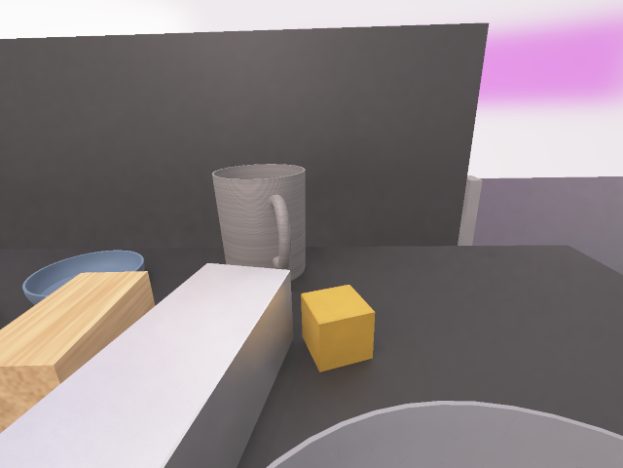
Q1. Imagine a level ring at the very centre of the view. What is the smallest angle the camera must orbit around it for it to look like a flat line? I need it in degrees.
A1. 20

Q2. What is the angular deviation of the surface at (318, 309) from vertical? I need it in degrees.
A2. 89

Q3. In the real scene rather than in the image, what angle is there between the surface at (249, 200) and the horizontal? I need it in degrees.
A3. 88

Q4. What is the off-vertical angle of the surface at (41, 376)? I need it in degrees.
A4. 0

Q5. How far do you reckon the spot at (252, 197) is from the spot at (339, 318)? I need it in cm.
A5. 13.2

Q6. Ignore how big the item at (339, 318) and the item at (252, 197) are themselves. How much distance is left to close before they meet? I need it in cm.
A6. 5.3

